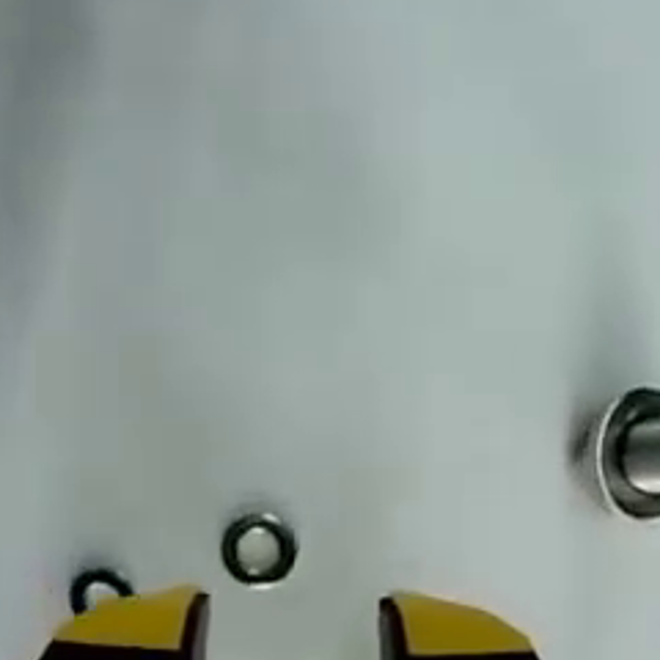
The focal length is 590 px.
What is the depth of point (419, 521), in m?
0.143
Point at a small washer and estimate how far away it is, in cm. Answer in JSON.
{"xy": [259, 548], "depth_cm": 14.2}
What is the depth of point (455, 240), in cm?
15.9
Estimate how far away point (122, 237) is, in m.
0.161
